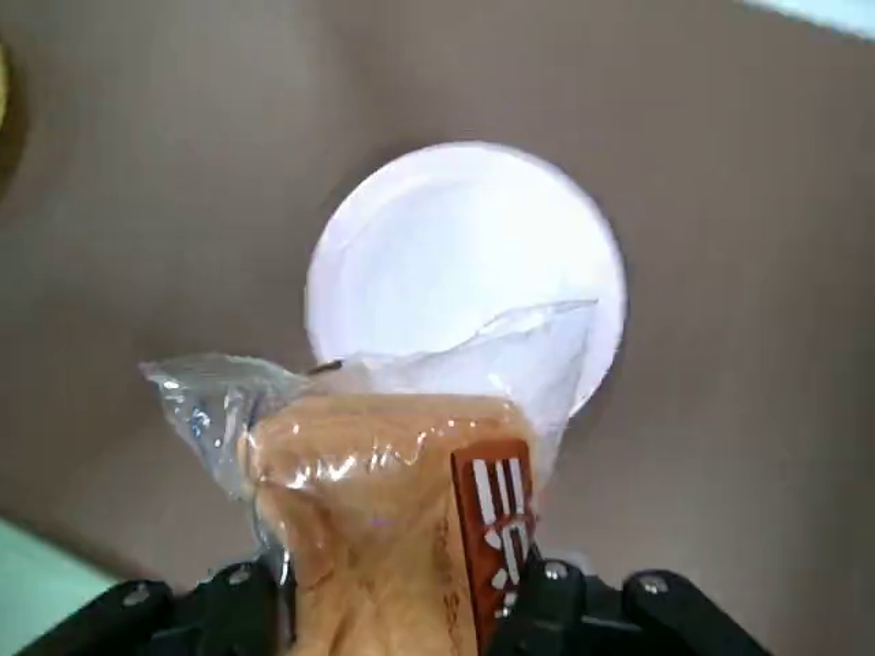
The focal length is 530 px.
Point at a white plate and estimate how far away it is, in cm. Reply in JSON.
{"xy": [469, 231], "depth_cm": 32.6}
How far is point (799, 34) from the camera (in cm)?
33.7
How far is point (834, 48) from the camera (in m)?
0.34
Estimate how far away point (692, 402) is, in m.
0.32
